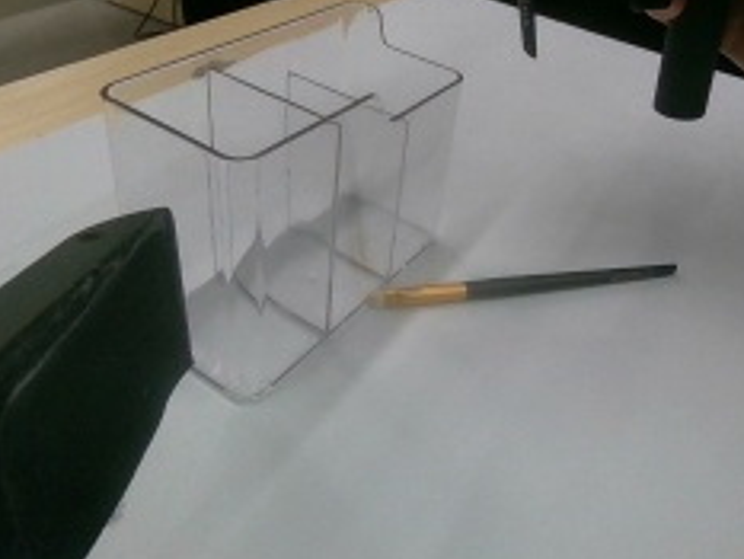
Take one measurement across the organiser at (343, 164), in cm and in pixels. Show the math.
Physical span ≈ 10.9 cm
Opposite edges: (244, 40), (363, 298)
Apparent span = √((363 − 244)² + (298 − 40)²) = 284 px
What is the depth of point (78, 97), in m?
0.430
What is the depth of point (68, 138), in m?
0.358
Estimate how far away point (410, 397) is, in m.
0.250
